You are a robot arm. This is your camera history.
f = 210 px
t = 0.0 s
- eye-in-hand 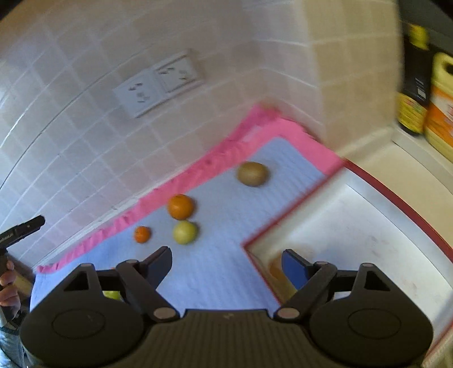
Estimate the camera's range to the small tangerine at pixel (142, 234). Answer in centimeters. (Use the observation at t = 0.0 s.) 44.7 centimeters
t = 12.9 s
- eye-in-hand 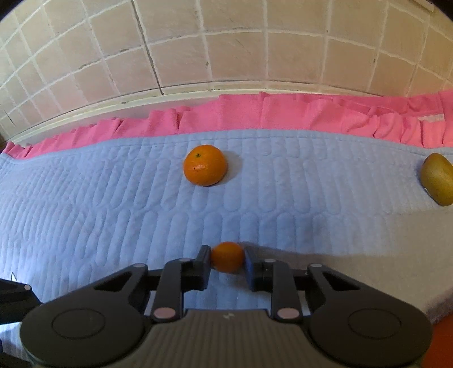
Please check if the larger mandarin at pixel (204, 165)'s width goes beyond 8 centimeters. Nope
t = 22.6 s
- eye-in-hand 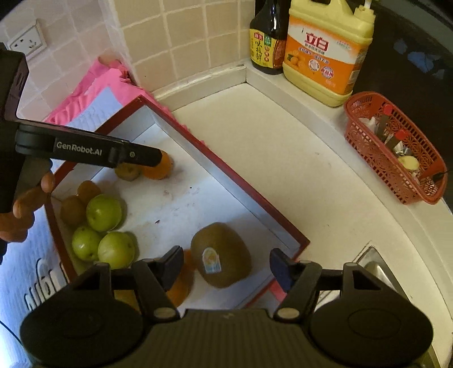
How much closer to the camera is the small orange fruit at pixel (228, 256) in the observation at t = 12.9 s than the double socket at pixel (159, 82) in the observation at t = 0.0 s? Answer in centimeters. 24.4 centimeters
